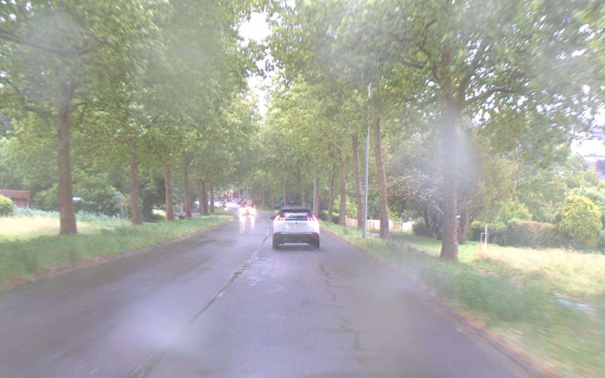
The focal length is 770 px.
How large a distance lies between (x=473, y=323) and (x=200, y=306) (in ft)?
14.1

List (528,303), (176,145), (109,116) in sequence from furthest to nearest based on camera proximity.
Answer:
1. (176,145)
2. (109,116)
3. (528,303)

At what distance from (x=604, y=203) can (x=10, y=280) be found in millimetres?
60088

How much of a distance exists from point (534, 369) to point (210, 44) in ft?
77.5

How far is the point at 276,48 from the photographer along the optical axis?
24901mm

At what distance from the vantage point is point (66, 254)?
18401 mm

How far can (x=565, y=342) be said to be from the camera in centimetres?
847

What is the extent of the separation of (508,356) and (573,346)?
783 millimetres

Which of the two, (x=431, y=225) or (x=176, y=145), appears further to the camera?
(x=431, y=225)

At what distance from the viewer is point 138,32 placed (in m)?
21.5

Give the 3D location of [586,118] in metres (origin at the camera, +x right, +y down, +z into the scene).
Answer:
(9.46, -2.24, 25.44)

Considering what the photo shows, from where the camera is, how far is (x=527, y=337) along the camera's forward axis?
8.90 m

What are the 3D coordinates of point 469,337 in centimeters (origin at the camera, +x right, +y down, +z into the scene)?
(212, 179, 966)

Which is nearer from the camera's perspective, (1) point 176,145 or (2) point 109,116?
(2) point 109,116

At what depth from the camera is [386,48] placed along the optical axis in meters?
24.2

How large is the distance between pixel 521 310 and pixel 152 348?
4679 millimetres

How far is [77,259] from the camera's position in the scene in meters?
18.6

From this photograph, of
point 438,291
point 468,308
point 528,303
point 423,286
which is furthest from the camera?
point 423,286

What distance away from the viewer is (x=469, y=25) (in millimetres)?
19269

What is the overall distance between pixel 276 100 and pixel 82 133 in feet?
58.4

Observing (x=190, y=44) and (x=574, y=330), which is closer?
(x=574, y=330)

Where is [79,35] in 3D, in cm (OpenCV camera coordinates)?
(-610, -399, 2142)

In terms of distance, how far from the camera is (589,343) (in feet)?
27.6
